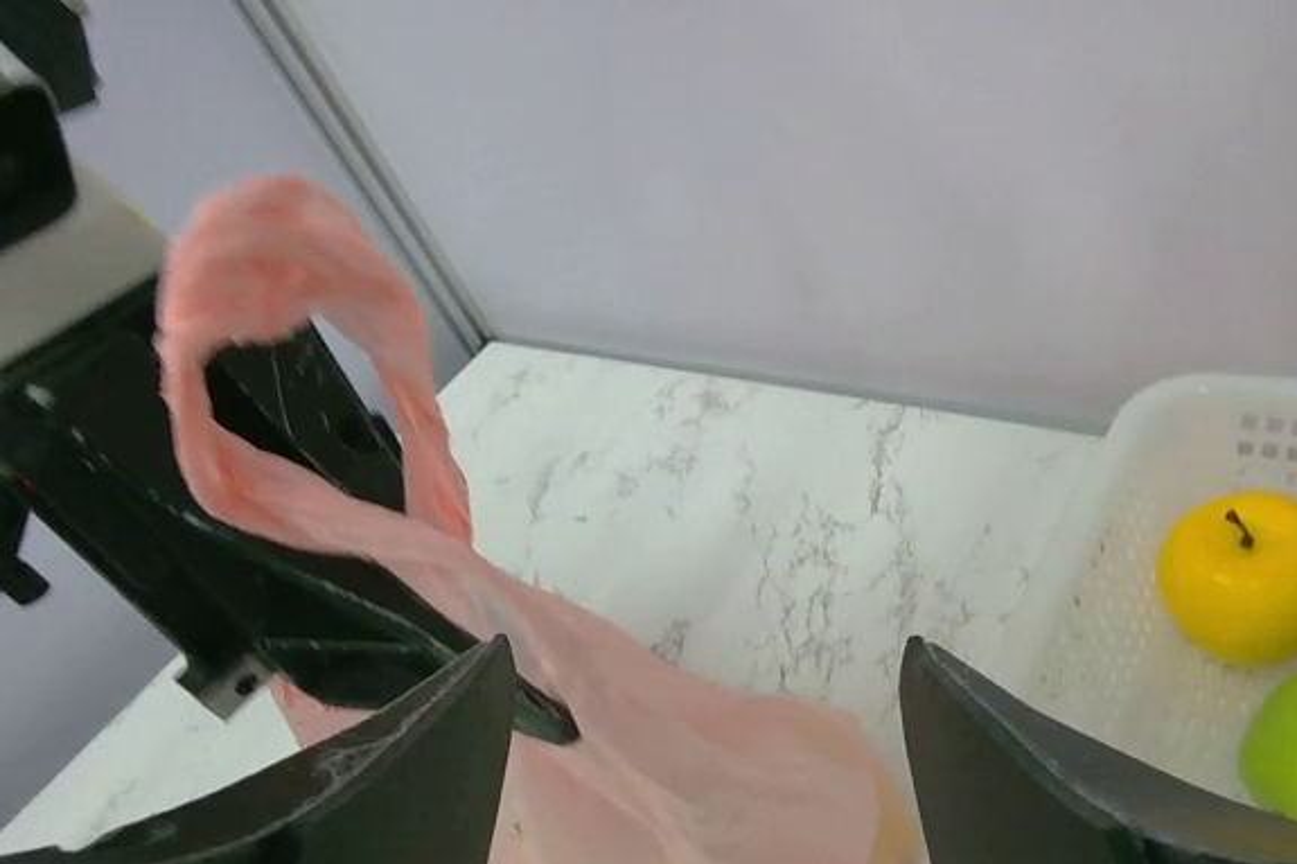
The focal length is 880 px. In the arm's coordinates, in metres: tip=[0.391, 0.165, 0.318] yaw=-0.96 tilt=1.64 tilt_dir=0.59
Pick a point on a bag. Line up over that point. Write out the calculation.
Bag: at (718, 844)
Where the gripper would land: below the image
Error right in the image ≈ -0.029 m
Error up in the image ≈ 0.016 m
Image right, in the arm's axes = (cos(yaw), sin(yaw)) = (cos(-0.96), sin(-0.96)) = (0.574, -0.819)
Image up, in the arm's axes = (-sin(yaw), cos(yaw)) = (0.819, 0.574)
Move = error right · image right + error up · image up = -0.029 · (0.574, -0.819) + 0.016 · (0.819, 0.574) = (-0.004, 0.033) m
Target = tip + move = (0.391, 0.165) + (-0.004, 0.033) = (0.387, 0.198) m
Distance to move = √((-0.004)² + 0.033²) = 0.033 m
Lined up before moving (within 0.02 m)? 0.033 ≥ 0.02, so no
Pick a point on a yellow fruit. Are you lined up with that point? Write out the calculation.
Yellow fruit: at (1255, 569)
Where the gripper would land: below the image
Error right in the image ≈ 0.175 m
Error up in the image ≈ 0.171 m
Image right, in the arm's axes = (cos(yaw), sin(yaw)) = (cos(-0.96), sin(-0.96)) = (0.574, -0.819)
Image up, in the arm's axes = (-sin(yaw), cos(yaw)) = (0.819, 0.574)
Move = error right · image right + error up · image up = 0.175 · (0.574, -0.819) + 0.171 · (0.819, 0.574) = (0.240, -0.045) m
Target = tip + move = (0.391, 0.165) + (0.240, -0.045) = (0.631, 0.120) m
Distance to move = √(0.240² + (-0.045)²) = 0.244 m
Lined up (within 0.02 m)? 0.244 ≥ 0.02, so no
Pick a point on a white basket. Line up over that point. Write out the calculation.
White basket: at (1099, 655)
Where the gripper would land: below the image
Error right in the image ≈ 0.103 m
Error up in the image ≈ 0.152 m
Image right, in the arm's axes = (cos(yaw), sin(yaw)) = (cos(-0.96), sin(-0.96)) = (0.574, -0.819)
Image up, in the arm's axes = (-sin(yaw), cos(yaw)) = (0.819, 0.574)
Move = error right · image right + error up · image up = 0.103 · (0.574, -0.819) + 0.152 · (0.819, 0.574) = (0.184, 0.003) m
Target = tip + move = (0.391, 0.165) + (0.184, 0.003) = (0.575, 0.168) m
Distance to move = √(0.184² + 0.003²) = 0.184 m
Lined up before moving (within 0.02 m)? 0.184 ≥ 0.02, so no
